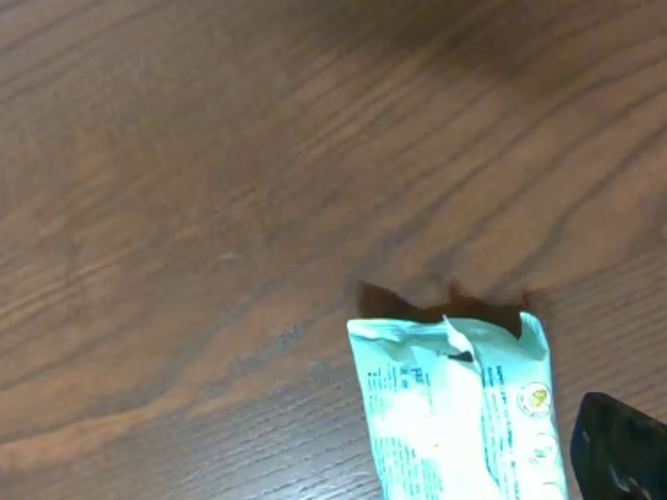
Question: my fingertips and the pale green packet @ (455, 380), less than 31 centimeters apart? Reply YES or NO.
Answer: YES

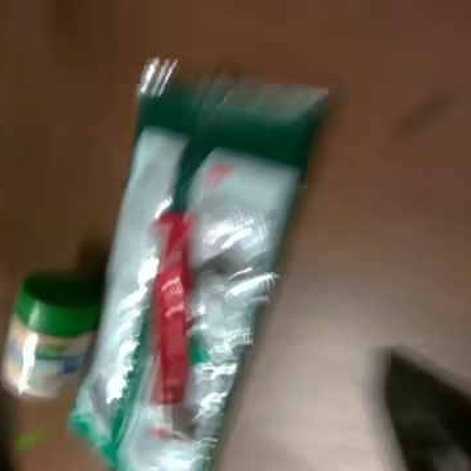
Question: my fingertips and the green packet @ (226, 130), less than 13 centimeters apart? Reply YES or NO.
Answer: NO

